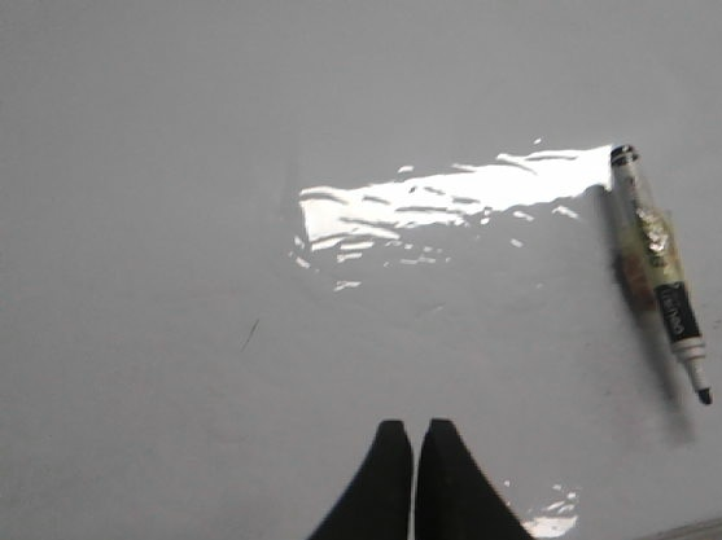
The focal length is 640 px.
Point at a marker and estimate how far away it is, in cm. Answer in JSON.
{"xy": [646, 233], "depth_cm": 31.5}
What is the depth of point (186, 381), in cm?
28.7
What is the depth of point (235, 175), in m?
0.327
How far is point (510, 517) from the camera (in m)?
0.082
